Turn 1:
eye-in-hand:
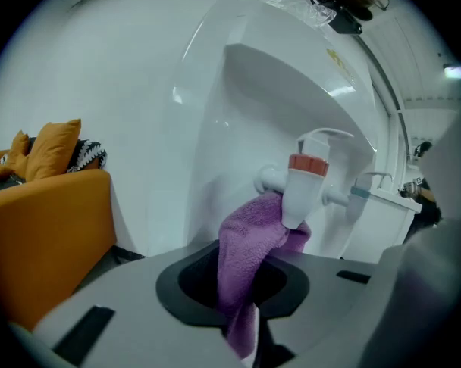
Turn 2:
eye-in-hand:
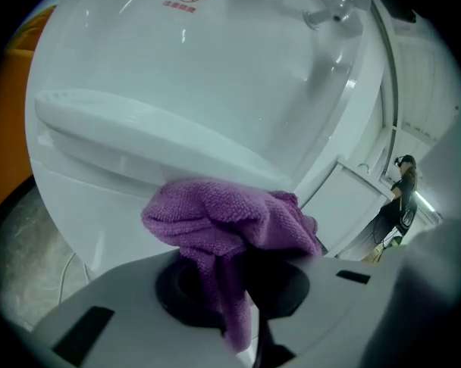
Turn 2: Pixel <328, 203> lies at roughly 77.3 cm from the camera.
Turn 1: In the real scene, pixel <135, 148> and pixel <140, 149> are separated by 2.6 cm, point to point.
